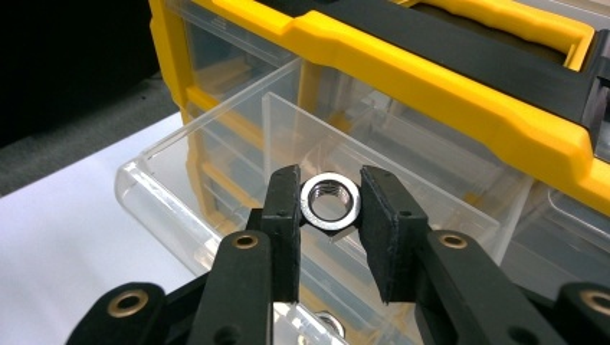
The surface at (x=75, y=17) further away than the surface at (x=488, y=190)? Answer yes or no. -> yes
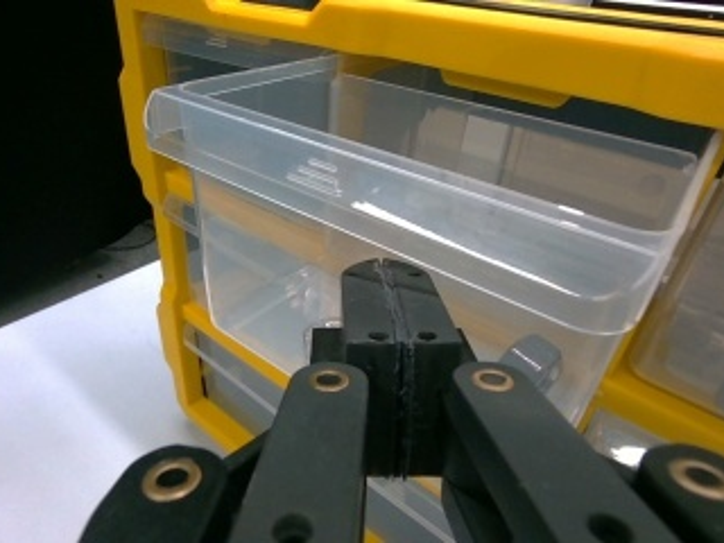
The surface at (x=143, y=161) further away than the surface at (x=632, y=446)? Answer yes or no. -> yes
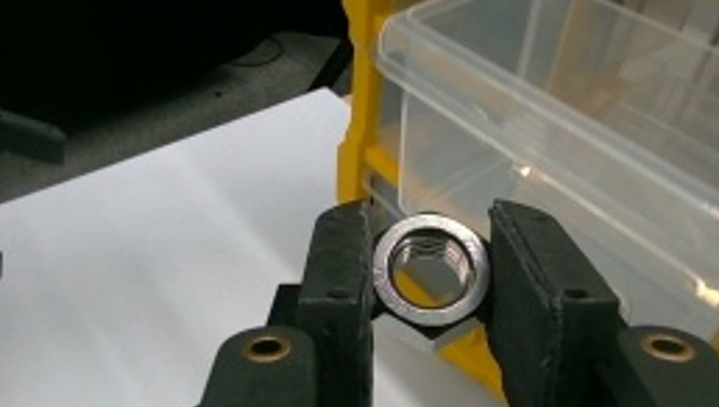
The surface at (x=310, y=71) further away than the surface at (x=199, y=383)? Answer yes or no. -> yes
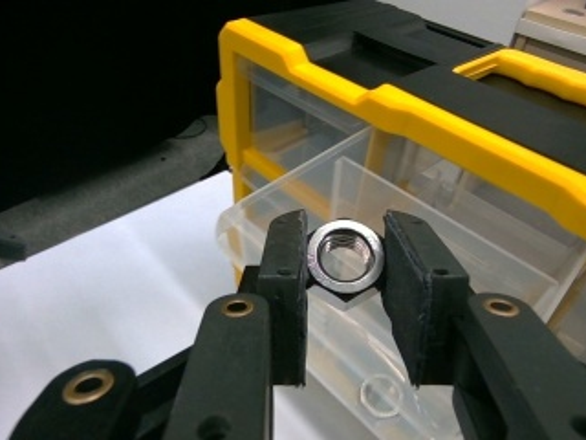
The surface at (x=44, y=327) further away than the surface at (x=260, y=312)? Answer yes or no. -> yes
